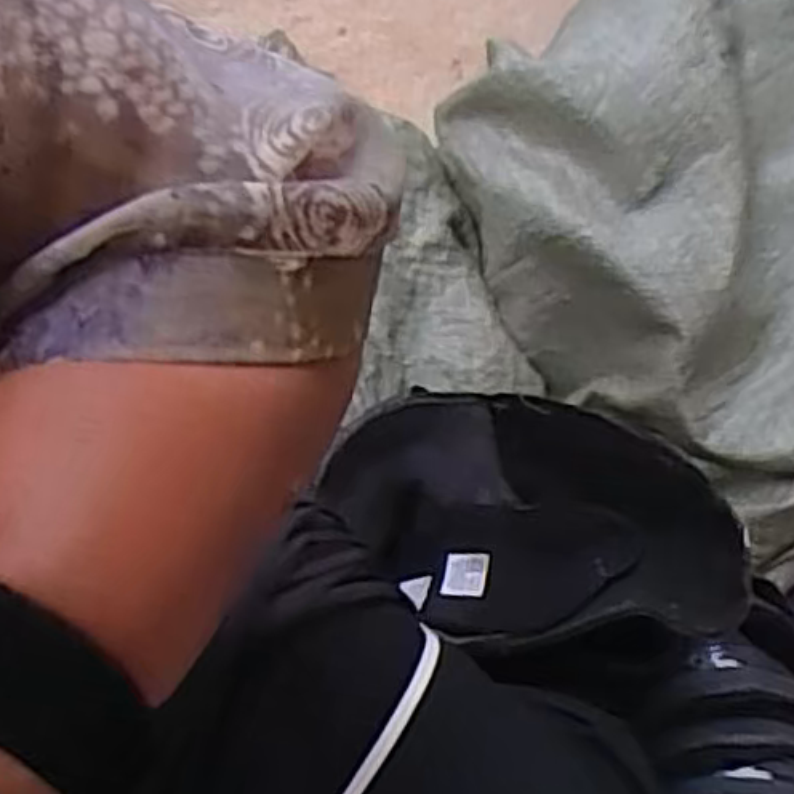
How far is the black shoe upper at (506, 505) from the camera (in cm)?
57.2
